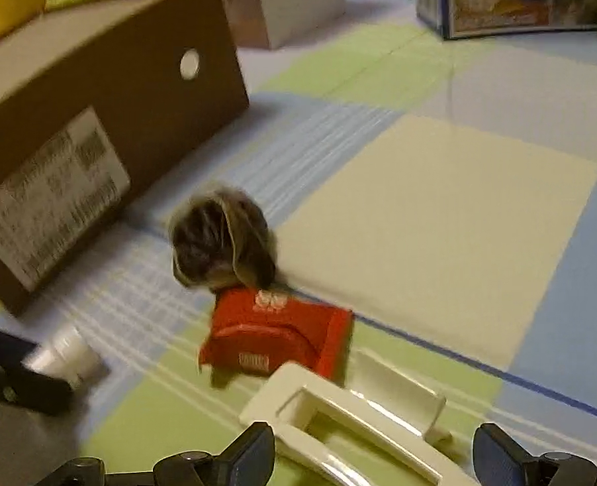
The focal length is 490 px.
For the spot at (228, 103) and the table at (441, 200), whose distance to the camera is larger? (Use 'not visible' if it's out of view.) The spot at (228, 103).
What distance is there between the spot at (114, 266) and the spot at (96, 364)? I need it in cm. 7.6 cm.
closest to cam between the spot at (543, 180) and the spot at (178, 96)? The spot at (543, 180).
